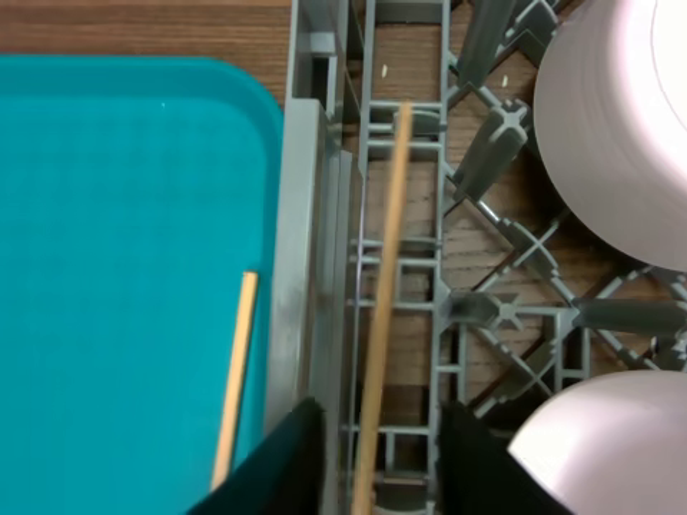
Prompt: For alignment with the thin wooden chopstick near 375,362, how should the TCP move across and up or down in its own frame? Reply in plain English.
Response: The alignment correction needed for the thin wooden chopstick near 375,362 in the tool frame is 2 mm to the left and 52 mm down.

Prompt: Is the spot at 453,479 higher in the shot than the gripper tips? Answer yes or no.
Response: No.

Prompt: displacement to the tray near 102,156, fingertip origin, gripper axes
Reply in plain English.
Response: That's 138 mm to the left, 21 mm up and 155 mm forward.

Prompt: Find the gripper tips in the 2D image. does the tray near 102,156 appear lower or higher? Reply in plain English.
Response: In the 2D image, the tray near 102,156 appears higher than the gripper tips.

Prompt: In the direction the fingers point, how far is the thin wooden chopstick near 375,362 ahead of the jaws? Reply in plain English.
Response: About 89 mm, forward only.

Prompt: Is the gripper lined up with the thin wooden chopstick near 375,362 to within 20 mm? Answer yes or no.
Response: no

